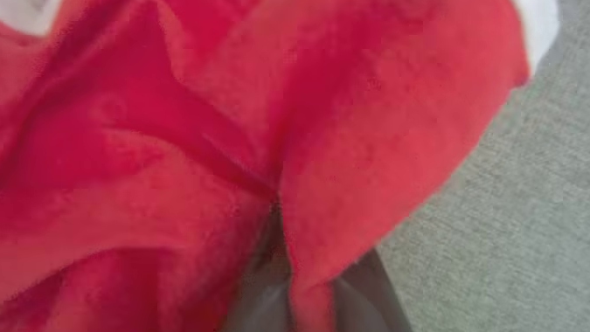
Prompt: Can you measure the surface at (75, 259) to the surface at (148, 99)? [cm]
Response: About 3.7 centimeters.

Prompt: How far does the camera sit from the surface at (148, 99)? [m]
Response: About 0.095 meters.

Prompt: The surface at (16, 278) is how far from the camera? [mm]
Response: About 87 millimeters.

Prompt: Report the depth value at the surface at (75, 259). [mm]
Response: About 88 millimeters.

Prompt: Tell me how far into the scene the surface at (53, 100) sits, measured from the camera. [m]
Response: About 0.096 meters.

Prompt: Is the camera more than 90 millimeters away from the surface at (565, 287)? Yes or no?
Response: Yes.

